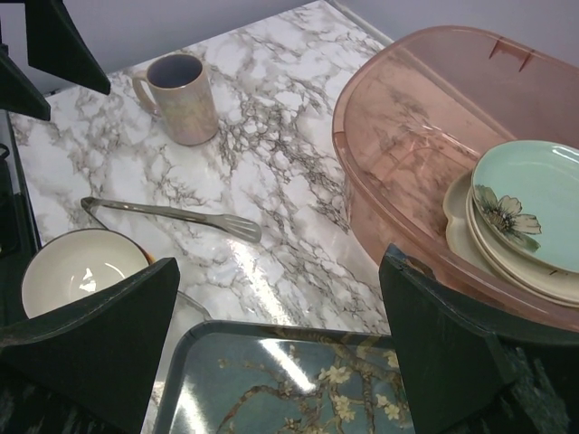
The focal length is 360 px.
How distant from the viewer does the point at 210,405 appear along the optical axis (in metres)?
0.38

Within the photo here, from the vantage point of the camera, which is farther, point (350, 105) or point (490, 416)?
point (350, 105)

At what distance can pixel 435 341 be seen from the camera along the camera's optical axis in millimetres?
91

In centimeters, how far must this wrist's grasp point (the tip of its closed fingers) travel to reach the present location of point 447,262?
20.5

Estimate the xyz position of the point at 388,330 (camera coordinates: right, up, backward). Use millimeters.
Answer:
(115, -133, -422)

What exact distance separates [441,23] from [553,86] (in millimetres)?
259

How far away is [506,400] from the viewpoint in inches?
2.49

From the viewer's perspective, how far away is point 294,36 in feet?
2.47

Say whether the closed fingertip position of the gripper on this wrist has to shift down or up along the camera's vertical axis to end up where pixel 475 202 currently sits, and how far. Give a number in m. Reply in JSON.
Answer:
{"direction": "up", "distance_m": 0.039}

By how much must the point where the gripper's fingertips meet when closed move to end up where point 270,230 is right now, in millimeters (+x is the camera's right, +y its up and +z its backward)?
(-25, 4, -352)

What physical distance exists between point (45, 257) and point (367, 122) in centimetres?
50.0

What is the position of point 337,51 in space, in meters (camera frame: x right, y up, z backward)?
(0.094, 0.340, -0.720)

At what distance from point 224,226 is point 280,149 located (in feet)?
0.54

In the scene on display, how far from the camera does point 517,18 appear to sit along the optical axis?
1.666ft

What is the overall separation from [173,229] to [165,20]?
485mm

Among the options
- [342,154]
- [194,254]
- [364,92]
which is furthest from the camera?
[194,254]

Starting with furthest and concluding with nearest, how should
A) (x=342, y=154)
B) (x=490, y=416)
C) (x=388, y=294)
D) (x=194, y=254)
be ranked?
(x=194, y=254), (x=342, y=154), (x=388, y=294), (x=490, y=416)

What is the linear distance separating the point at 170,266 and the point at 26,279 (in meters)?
0.27

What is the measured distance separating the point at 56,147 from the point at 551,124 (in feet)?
2.51

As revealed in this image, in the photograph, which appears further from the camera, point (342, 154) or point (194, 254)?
point (194, 254)

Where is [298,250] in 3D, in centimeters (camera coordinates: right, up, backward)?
(0.8, -4.2, -48.3)

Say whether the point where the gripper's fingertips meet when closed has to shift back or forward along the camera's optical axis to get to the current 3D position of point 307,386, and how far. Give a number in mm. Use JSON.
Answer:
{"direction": "forward", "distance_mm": 238}

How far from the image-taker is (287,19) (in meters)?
0.79

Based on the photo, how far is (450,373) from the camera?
0.08 m

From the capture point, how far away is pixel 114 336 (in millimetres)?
96

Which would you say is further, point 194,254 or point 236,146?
point 236,146

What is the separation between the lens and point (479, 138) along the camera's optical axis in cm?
58.2
